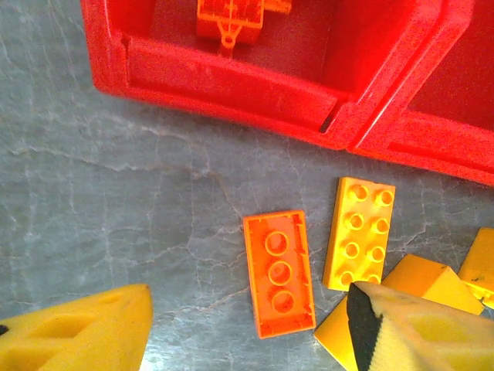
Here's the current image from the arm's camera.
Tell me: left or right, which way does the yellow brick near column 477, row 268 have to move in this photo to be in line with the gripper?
Left
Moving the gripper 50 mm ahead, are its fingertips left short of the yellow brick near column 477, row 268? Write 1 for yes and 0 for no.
1
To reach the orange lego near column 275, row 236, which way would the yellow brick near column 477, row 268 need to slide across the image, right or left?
Left
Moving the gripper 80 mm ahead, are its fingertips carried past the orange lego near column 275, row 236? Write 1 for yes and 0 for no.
1
